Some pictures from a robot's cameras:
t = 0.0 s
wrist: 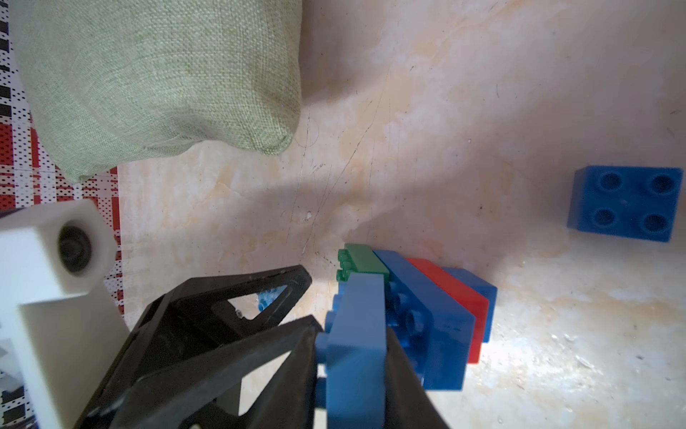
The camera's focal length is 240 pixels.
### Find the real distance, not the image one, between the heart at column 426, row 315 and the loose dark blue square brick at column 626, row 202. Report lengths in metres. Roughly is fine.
0.11

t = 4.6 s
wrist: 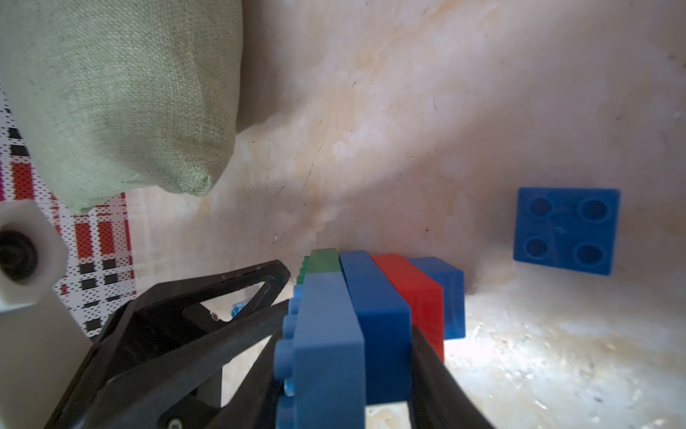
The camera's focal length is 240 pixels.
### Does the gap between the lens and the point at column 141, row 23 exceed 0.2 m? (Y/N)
N.

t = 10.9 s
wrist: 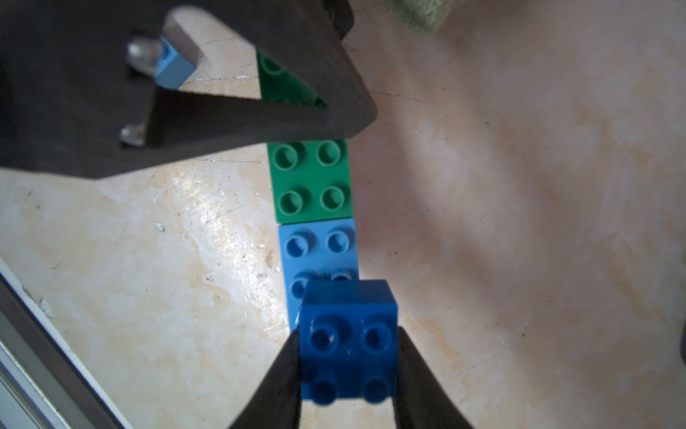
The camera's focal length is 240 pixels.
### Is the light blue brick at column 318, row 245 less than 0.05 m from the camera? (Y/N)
N.

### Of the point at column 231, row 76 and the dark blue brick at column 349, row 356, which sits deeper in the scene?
point at column 231, row 76

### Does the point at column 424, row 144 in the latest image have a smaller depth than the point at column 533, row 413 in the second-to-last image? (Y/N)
N.

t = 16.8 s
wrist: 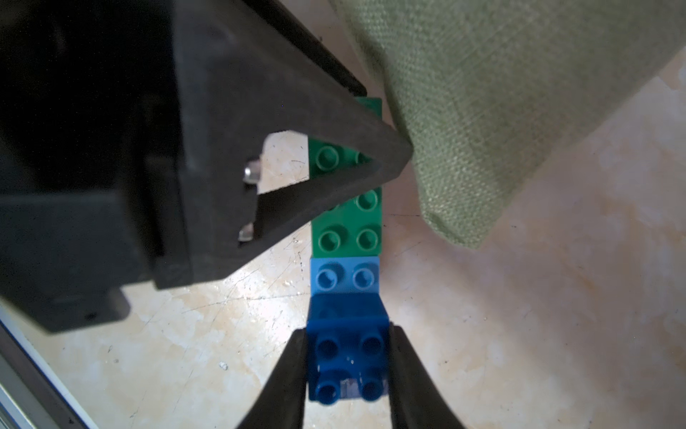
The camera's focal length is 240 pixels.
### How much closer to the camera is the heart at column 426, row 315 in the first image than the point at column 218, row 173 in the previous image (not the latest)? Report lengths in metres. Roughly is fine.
0.07

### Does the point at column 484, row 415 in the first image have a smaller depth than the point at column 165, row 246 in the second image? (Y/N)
Y.

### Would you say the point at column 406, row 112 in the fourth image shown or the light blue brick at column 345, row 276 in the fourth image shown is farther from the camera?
light blue brick at column 345, row 276 in the fourth image shown

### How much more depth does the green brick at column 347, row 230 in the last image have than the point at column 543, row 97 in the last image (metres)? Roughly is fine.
0.04

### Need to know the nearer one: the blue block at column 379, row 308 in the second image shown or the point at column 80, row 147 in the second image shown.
blue block at column 379, row 308 in the second image shown

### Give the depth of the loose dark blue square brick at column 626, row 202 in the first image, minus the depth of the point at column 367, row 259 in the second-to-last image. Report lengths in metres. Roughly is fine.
-0.07

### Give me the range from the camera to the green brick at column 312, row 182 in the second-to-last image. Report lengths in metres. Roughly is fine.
0.10

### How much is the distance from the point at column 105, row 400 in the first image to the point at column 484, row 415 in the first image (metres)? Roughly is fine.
0.21

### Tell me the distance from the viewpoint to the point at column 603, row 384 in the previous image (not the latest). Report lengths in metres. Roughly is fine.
0.19

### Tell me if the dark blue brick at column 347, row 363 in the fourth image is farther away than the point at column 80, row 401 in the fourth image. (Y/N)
N.

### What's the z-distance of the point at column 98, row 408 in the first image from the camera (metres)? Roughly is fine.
0.10

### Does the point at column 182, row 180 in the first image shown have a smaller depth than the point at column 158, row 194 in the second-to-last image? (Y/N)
N.

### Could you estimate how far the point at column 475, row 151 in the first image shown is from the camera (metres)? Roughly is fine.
0.17

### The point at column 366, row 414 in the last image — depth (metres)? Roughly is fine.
0.19

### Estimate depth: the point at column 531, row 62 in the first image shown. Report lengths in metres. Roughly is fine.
0.15

